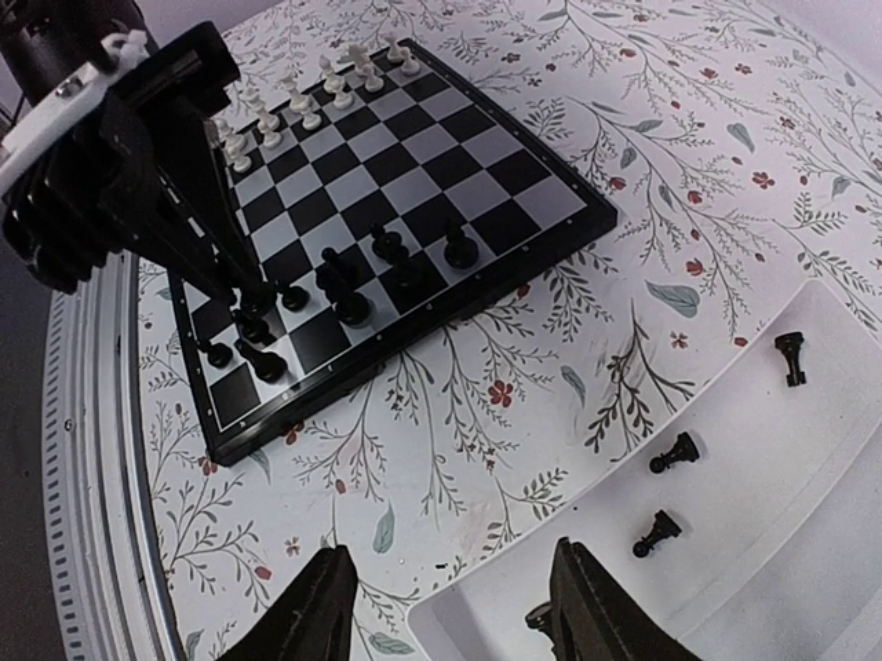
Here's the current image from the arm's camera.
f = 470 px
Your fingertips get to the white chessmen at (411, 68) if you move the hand 26 millimetres to the left, 134 millimetres up and 351 millimetres forward.
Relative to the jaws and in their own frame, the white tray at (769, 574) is 158 millimetres to the right, 94 millimetres down and 38 millimetres forward.
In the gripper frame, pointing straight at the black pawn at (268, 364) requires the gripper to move down.
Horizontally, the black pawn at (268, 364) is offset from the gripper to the left.
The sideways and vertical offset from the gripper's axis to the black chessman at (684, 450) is 113 millimetres to the right and 50 millimetres down.
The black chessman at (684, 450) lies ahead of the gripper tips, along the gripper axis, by 91 millimetres.
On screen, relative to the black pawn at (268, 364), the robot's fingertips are lower.
